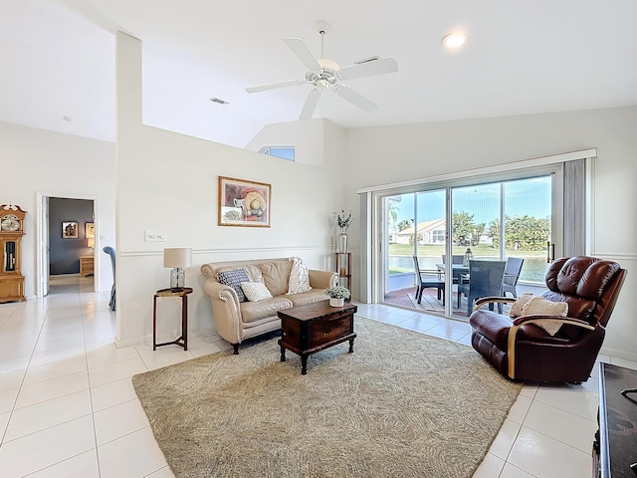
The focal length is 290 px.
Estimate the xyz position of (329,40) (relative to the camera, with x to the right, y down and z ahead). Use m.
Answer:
(0.12, -2.01, 2.89)

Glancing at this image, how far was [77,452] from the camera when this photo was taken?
5.51ft

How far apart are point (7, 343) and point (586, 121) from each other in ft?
23.6

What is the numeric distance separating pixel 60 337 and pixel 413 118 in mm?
5820

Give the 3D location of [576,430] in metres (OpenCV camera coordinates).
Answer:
(1.73, 1.28, 1.91)

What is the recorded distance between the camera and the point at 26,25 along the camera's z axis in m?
3.04

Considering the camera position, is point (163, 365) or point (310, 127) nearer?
point (163, 365)

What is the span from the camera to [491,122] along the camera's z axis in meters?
4.02

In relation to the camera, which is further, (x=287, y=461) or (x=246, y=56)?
(x=246, y=56)

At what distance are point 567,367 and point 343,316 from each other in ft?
6.48

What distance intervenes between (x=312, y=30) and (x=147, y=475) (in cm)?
364

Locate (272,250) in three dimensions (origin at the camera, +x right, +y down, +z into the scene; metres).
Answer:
(-0.77, 0.19, 4.77)

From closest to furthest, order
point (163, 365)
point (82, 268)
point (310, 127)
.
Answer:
1. point (163, 365)
2. point (310, 127)
3. point (82, 268)

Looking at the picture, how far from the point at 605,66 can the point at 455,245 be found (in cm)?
260

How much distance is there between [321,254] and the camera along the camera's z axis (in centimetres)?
557

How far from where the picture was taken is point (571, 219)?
3.25m

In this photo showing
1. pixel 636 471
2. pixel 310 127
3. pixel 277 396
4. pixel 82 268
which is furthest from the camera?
pixel 82 268

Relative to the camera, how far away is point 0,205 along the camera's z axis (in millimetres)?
5418

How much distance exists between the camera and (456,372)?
2.70 metres

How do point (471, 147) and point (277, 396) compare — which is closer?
point (277, 396)

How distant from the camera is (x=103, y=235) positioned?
6508 millimetres

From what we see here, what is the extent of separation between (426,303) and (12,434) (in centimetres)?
526

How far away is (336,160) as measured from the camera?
5777 millimetres
